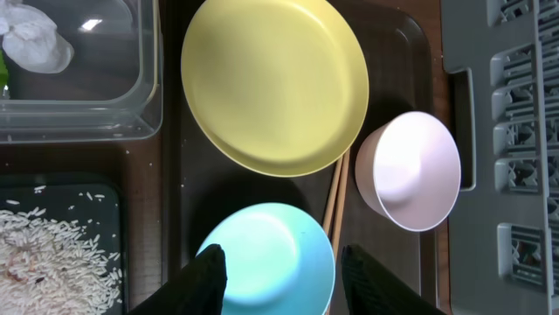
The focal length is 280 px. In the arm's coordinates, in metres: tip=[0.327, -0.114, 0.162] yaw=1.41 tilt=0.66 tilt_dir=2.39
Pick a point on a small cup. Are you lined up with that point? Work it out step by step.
Small cup: at (408, 171)
Where the gripper would land if lowered vertically: (205, 209)
Gap right in the picture ≈ 0.230 m
Gap up in the picture ≈ 0.039 m
Picture right, in the arm's axes = (cos(yaw), sin(yaw)) = (cos(1.41), sin(1.41)) = (0.160, 0.987)
Picture up, in the arm's axes = (-sin(yaw), cos(yaw)) = (-0.987, 0.160)
Move = gap right · picture right + gap up · picture up = 0.230 · (0.160, 0.987) + 0.039 · (-0.987, 0.160) = (-0.002, 0.233) m
Goal = tip + move = (0.327, -0.114) + (-0.002, 0.233) = (0.325, 0.119) m
Distance to move = √((-0.002)² + 0.233²) = 0.233 m
Lined up (within 0.02 m)? 0.233 ≥ 0.02, so no
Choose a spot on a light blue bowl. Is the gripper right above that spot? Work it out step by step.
Light blue bowl: at (271, 237)
Where the gripper would land if lowered vertically: (205, 209)
Gap right in the picture ≈ 0.061 m
Gap up in the picture ≈ -0.028 m
Picture right, in the arm's axes = (cos(yaw), sin(yaw)) = (cos(1.41), sin(1.41)) = (0.160, 0.987)
Picture up, in the arm's axes = (-sin(yaw), cos(yaw)) = (-0.987, 0.160)
Move = gap right · picture right + gap up · picture up = 0.061 · (0.160, 0.987) + (-0.028) · (-0.987, 0.160) = (0.037, 0.056) m
Goal = tip + move = (0.327, -0.114) + (0.037, 0.056) = (0.364, -0.058) m
Distance to move = √(0.037² + 0.056²) = 0.067 m
Lined up (within 0.02 m)? 0.067 ≥ 0.02, so no
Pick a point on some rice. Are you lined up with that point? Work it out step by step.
Rice: at (57, 280)
Where the gripper would land if lowered vertically: (205, 209)
Gap right in the picture ≈ -0.102 m
Gap up in the picture ≈ -0.047 m
Picture right, in the arm's axes = (cos(yaw), sin(yaw)) = (cos(1.41), sin(1.41)) = (0.160, 0.987)
Picture up, in the arm's axes = (-sin(yaw), cos(yaw)) = (-0.987, 0.160)
Move = gap right · picture right + gap up · picture up = -0.102 · (0.160, 0.987) + (-0.047) · (-0.987, 0.160) = (0.030, -0.108) m
Goal = tip + move = (0.327, -0.114) + (0.030, -0.108) = (0.357, -0.222) m
Distance to move = √(0.030² + (-0.108)²) = 0.112 m
Lined up (within 0.02 m)? 0.112 ≥ 0.02, so no
